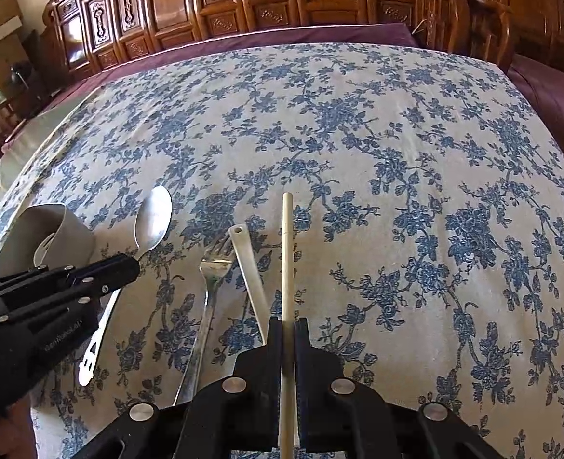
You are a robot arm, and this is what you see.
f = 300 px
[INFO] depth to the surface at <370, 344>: 0.18 meters
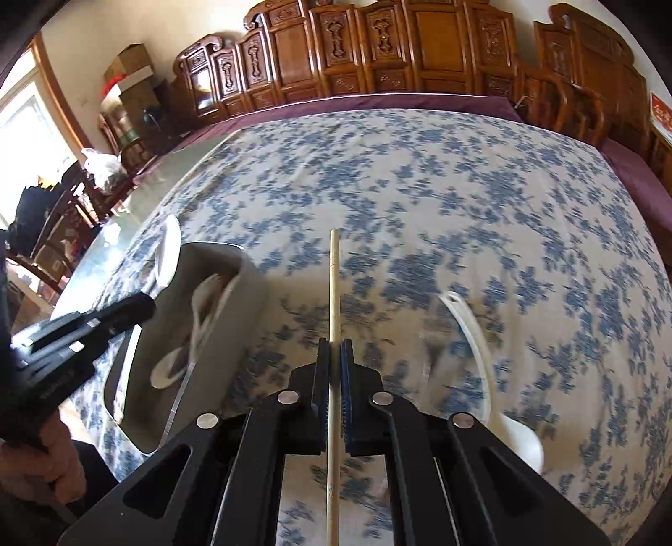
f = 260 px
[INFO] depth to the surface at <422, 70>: 0.78 meters
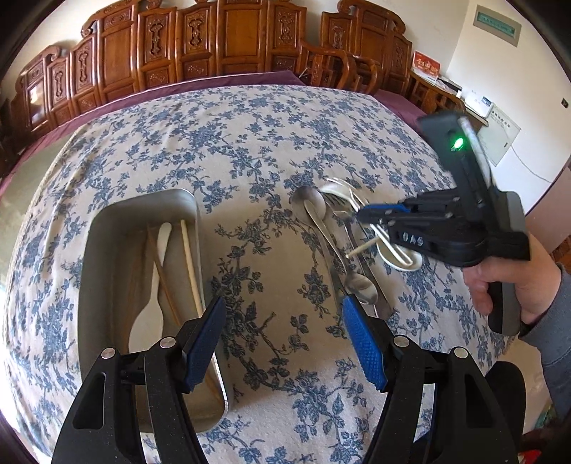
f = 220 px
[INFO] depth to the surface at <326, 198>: 0.28 meters
